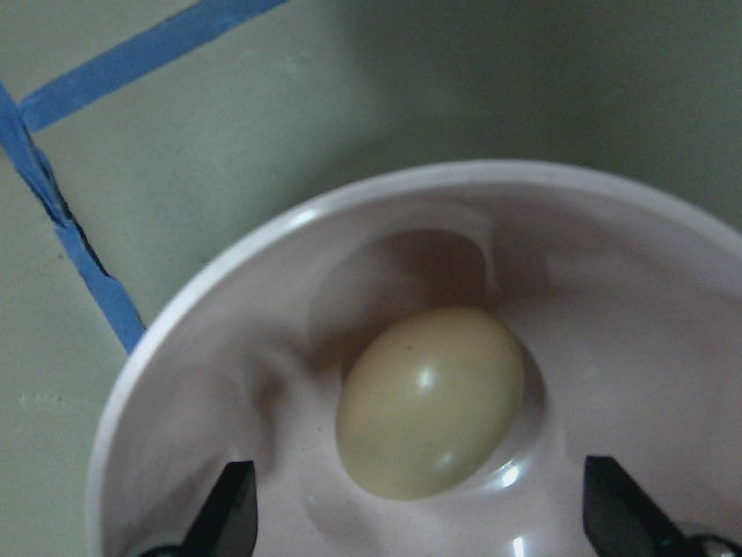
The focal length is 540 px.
the brown egg width: 5.6 cm.
